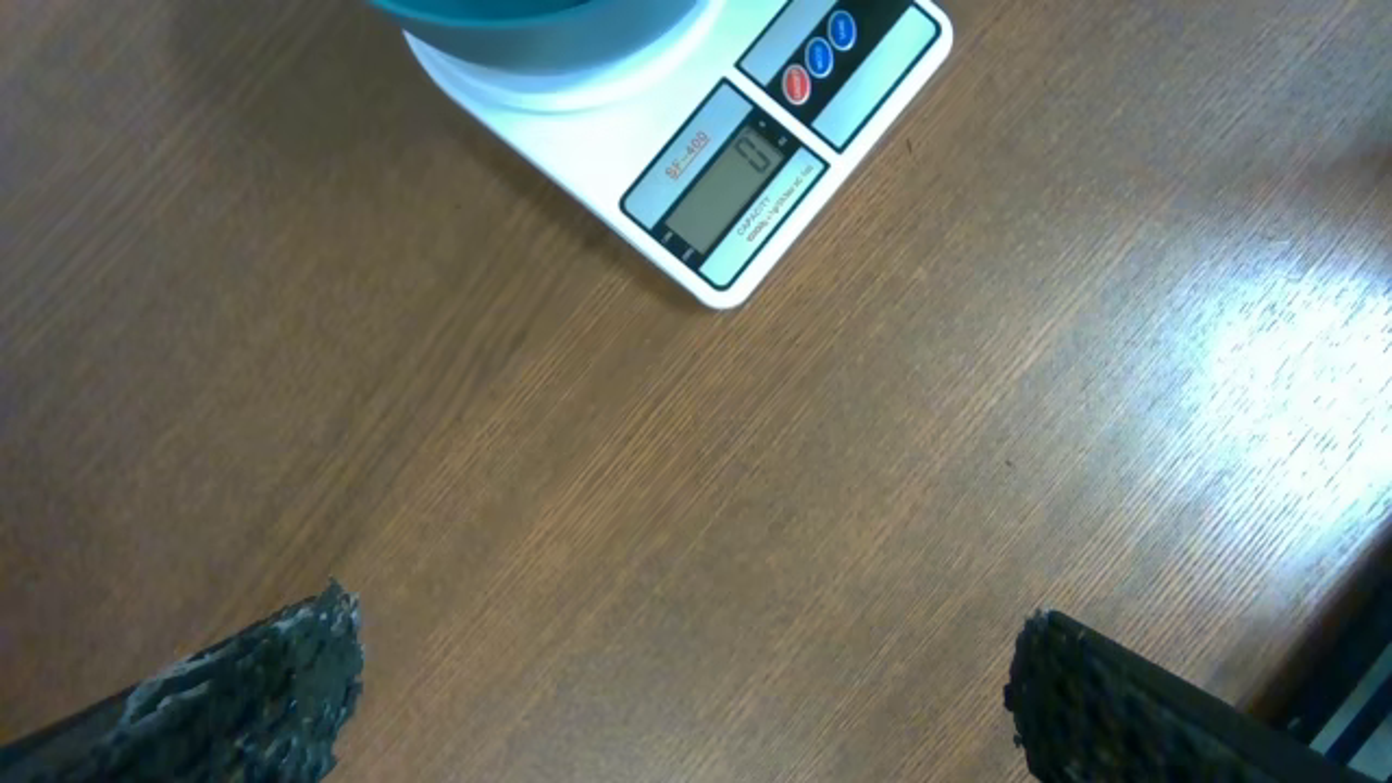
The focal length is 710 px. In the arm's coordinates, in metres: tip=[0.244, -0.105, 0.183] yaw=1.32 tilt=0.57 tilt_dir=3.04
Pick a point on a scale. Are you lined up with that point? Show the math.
Scale: pixel (707, 133)
Where the gripper would land: (739, 525)
Error right in the image ≈ -0.012 m
Error up in the image ≈ 0.156 m
Image right, in the arm's axes = (cos(yaw), sin(yaw)) = (cos(1.32), sin(1.32)) = (0.248, 0.969)
Image up, in the arm's axes = (-sin(yaw), cos(yaw)) = (-0.969, 0.248)
Move = error right × image right + error up × image up = -0.012 × (0.248, 0.969) + 0.156 × (-0.969, 0.248) = (-0.154, 0.027) m
New position = tip + move = (0.244, -0.105) + (-0.154, 0.027) = (0.090, -0.078) m
Distance to move = √((-0.154)² + 0.027²) = 0.156 m
Lined up (within 0.02 m)? 0.156 ≥ 0.02, so no
